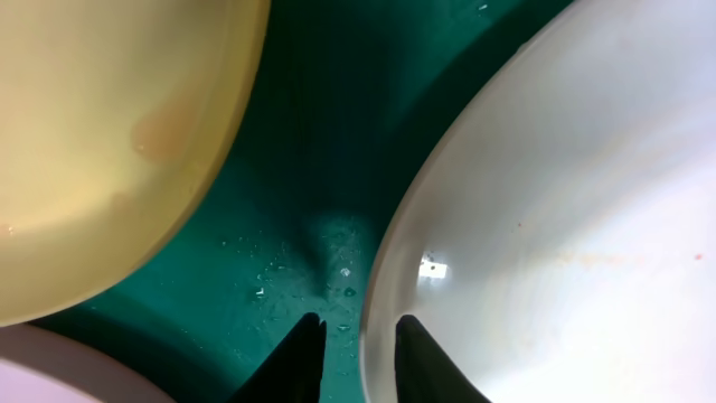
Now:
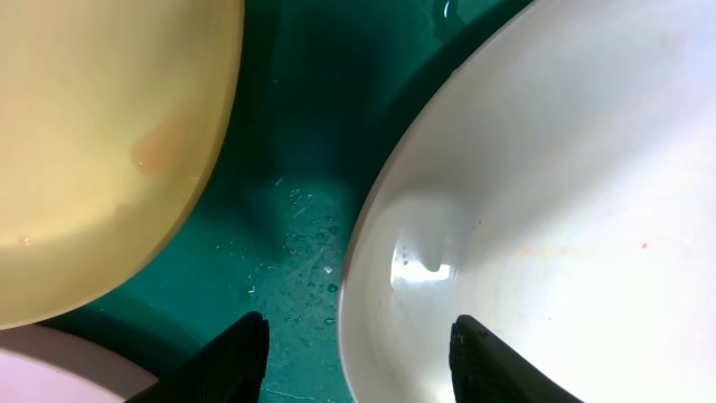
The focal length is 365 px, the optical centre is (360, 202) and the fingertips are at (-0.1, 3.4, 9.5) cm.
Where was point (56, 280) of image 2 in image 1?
[46, 277]
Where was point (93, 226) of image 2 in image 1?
[85, 216]
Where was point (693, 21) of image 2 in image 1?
out of view
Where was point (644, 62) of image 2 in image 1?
out of view
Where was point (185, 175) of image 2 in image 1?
[192, 163]
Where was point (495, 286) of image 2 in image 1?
[530, 293]
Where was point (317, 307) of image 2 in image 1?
[331, 312]
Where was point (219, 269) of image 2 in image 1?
[226, 268]
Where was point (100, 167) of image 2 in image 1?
[94, 151]
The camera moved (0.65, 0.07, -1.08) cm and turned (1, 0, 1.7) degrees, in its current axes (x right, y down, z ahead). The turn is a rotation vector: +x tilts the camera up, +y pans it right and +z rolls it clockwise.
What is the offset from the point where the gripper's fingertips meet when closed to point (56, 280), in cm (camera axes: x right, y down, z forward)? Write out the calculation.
In image 1: (46, 277)
Lens distortion: small
Corrected for the turn = (46, 277) rotated by (-1, 0, -1.7) degrees = (47, 293)
Shift in y = 293 - 280 = 13 px
Pixels from centre = 293 - 202 = 91 px
Depth = (focal length * move down - pixels from centre * move ahead) / shift = (365 * 0.07 - 91 * (-1.08)) / 13 = (25.55 - (-98.28)) / 13 = 123.83 / 13 = 9.5 cm
Right of the camera ≈ -8.1 cm
Down from the camera ≈ 2.1 cm
From the fingertips = (right, down, depth) - fingertips = (-8.1, 2.1, 9.5) - (-0.1, 3.4, 9.5) = (-8.0, -1.3, 0.0) cm
Is that point where the fingertips would close? no
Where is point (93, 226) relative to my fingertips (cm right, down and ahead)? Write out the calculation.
In image 1: (85, 216)
Lens distortion: small
Corrected for the turn = (85, 216) rotated by (-1, 0, -1.7) degrees = (85, 231)
Shift in x = 85 - 93 = -8 px, too small to triangulate
Estimated depth ≈ 10.1 cm
Right of the camera = (x - centre x) * depth / focal length = (93 - 360) * 10.1 / 365 = -7.4 cm
Down from the camera = (y - centre y) * depth / focal length = (226 - 202) * 10.1 / 365 = 0.7 cm
From the fingertips = (right, down, depth) - fingertips = (-7.4, 0.7, 10.1) - (-0.1, 3.4, 9.5) = (-7.3, -2.7, 0.6) cm
Is that point where the fingertips would close? no
